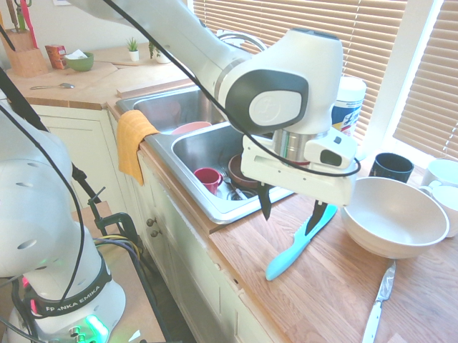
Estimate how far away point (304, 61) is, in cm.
34.8
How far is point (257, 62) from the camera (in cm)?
34.4
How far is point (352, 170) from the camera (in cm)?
41.9
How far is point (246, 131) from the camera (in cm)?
36.9
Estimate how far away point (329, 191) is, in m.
0.45
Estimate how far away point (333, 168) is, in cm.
41.9
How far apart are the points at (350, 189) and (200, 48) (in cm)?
30.2
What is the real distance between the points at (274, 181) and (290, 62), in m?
0.22
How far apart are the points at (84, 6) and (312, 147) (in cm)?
31.7
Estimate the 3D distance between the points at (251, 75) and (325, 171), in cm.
19.5
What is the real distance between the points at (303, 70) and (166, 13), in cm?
18.7
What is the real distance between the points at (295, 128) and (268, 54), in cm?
10.9
